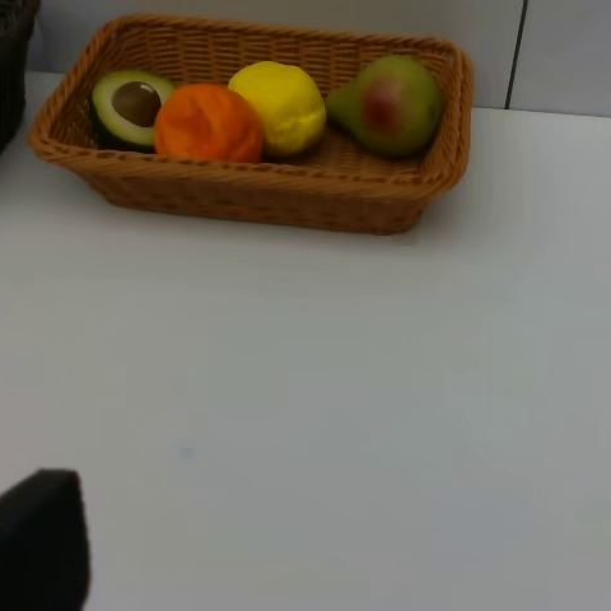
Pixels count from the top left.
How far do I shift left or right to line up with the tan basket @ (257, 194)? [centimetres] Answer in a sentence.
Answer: The arm's lateral step to align the jaws with the tan basket is 7 cm left.
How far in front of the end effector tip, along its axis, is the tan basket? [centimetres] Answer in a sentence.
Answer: Looking down the gripper's axis, the fingertips are behind the tan basket by 39 cm.
